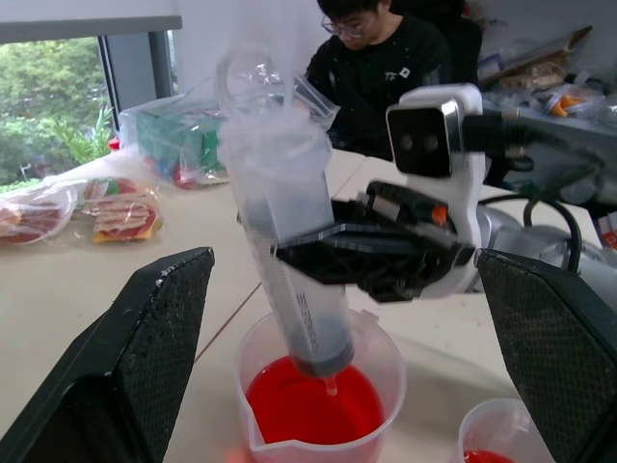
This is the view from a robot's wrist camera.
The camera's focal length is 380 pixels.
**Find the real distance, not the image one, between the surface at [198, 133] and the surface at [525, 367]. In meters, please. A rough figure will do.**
0.52 meters

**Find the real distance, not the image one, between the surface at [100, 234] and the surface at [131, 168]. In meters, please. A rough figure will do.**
0.19 meters

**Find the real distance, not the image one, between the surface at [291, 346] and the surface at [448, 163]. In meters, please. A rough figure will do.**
0.13 meters

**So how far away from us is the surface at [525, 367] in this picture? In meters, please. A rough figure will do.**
0.08 meters

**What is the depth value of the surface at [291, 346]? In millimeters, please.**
205 millimeters

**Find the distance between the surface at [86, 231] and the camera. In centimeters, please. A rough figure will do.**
43 centimeters

